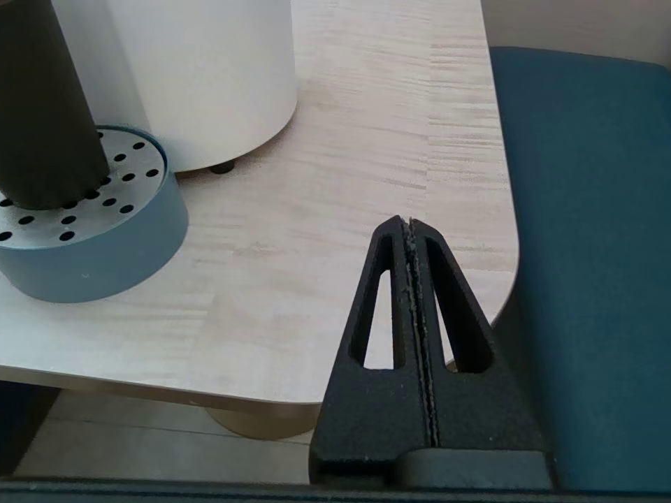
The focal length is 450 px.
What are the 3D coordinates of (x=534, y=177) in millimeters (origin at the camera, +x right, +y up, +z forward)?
(363, 135, 803)

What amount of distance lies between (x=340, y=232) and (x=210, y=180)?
119mm

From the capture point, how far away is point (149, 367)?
253 millimetres

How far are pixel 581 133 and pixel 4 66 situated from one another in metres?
0.94

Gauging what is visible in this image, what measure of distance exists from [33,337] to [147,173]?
11.5 cm

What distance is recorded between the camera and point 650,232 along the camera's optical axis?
27.39 inches

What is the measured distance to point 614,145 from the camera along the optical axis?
2.775ft

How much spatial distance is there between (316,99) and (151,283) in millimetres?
244

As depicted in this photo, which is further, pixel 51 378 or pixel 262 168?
pixel 262 168

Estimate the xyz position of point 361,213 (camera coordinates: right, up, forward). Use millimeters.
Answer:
(19, 28, 331)

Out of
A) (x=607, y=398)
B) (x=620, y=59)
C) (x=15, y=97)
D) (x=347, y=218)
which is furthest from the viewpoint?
(x=620, y=59)

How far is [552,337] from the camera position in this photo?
1.956 ft

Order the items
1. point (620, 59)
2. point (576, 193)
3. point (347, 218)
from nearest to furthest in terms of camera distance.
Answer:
point (347, 218) < point (576, 193) < point (620, 59)

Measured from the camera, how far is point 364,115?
0.42 meters

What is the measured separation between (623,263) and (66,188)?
71.2 cm

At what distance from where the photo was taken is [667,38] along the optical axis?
1.11 metres

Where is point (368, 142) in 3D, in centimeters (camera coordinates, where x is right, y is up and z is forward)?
(2.9, 9.4, 39.0)

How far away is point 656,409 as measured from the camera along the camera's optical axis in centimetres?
51.2

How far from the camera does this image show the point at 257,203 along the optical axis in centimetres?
34.3

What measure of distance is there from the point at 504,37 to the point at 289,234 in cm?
121.9

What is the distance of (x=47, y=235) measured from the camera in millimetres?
260

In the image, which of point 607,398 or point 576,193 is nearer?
point 607,398
